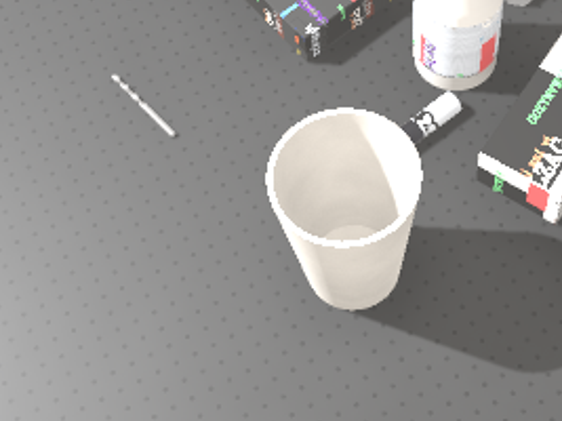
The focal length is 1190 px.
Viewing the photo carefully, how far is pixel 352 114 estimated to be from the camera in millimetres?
607

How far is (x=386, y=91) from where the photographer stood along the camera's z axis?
743 millimetres

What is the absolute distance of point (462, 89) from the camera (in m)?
0.74

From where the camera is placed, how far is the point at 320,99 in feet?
2.44

